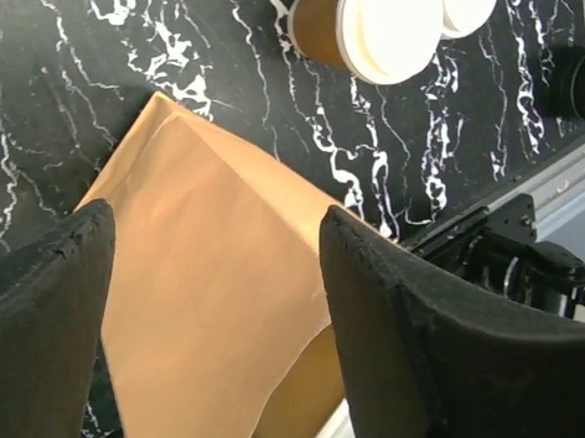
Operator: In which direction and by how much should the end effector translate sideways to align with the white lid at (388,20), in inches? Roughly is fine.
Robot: 5 inches right
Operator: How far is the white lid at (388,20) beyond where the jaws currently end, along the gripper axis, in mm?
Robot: 223 millimeters
